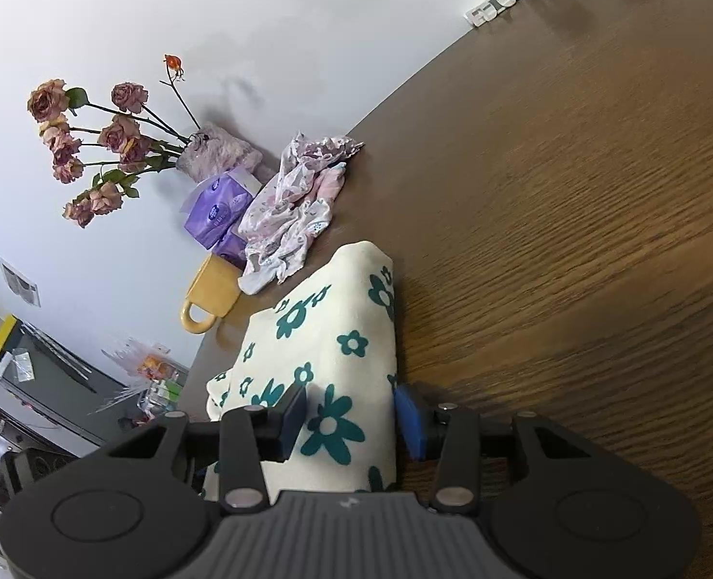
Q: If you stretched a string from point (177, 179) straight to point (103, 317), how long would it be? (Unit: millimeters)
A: 1187
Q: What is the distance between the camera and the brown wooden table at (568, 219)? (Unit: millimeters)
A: 148
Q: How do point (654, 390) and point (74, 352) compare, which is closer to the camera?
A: point (654, 390)
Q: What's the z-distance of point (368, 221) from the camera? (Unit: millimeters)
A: 331
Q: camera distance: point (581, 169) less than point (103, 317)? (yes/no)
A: Yes.
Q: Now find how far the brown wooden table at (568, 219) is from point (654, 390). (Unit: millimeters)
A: 93
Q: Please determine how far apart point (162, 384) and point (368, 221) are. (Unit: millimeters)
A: 1739
